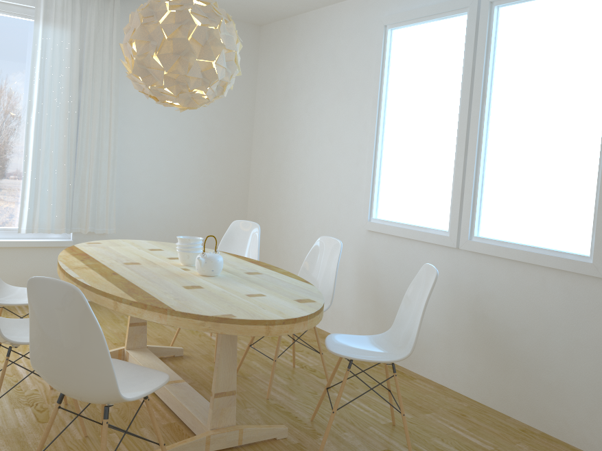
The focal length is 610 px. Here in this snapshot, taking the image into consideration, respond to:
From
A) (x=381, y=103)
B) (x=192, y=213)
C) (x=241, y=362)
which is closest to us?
(x=241, y=362)

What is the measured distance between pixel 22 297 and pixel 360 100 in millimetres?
2744

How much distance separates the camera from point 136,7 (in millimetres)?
5286

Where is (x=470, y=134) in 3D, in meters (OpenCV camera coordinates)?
(1.04, -0.56, 3.72)

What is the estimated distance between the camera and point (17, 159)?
501 centimetres

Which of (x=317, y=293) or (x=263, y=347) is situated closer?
(x=317, y=293)

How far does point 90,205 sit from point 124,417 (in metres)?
2.52

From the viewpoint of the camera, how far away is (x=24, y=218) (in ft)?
16.2

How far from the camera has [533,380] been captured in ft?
11.2

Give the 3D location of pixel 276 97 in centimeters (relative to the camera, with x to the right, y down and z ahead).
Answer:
(-24, -122, 573)

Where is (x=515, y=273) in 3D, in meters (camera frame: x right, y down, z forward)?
(1.23, 0.28, 3.51)

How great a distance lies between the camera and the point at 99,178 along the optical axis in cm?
524

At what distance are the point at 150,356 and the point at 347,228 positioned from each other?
1.82 metres

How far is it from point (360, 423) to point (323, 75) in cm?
294

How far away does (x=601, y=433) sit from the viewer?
10.2ft

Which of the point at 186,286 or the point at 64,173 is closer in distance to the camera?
the point at 186,286

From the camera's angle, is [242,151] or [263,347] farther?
[242,151]

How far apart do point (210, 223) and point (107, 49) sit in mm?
1876

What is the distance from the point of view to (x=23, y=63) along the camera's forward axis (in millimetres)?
4932

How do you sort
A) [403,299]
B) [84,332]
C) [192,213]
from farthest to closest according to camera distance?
1. [192,213]
2. [403,299]
3. [84,332]

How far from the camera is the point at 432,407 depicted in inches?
142

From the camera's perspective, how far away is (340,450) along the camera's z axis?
2.96m

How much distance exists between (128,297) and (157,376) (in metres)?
0.37
